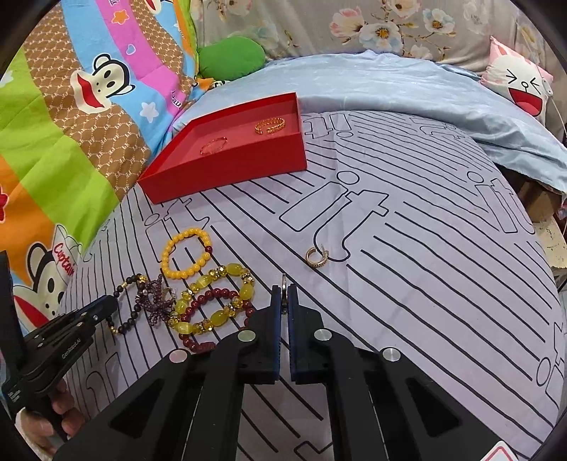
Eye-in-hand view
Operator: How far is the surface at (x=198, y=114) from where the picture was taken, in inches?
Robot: 18.5 inches
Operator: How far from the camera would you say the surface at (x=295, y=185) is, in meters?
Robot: 0.242 meters
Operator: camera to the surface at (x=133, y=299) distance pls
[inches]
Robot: 7.5 inches
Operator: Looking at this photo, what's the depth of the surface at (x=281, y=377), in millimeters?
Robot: 124 millimeters
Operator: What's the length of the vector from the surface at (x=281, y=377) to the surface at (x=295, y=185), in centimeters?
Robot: 19.2 centimeters
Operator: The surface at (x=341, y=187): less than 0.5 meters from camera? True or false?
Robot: true
